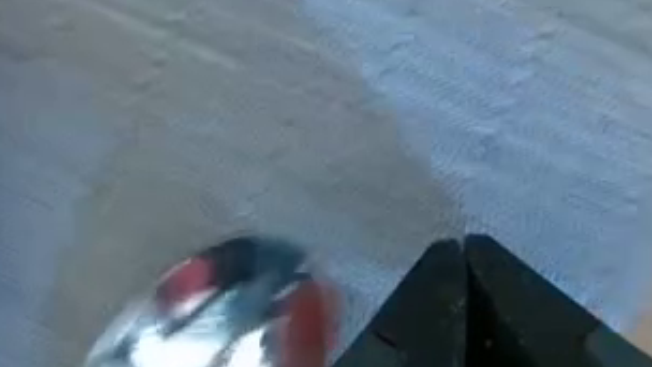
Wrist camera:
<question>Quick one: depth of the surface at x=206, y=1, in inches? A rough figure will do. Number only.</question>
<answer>5</answer>
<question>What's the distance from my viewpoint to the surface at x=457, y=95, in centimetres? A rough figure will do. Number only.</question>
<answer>11</answer>
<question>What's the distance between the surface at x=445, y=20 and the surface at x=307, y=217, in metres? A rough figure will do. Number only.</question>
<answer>0.04</answer>
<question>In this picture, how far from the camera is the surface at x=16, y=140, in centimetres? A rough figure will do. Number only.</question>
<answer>12</answer>
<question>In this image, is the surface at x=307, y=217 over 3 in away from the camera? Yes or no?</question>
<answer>Yes</answer>
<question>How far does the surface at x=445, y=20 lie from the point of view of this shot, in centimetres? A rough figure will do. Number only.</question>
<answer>11</answer>
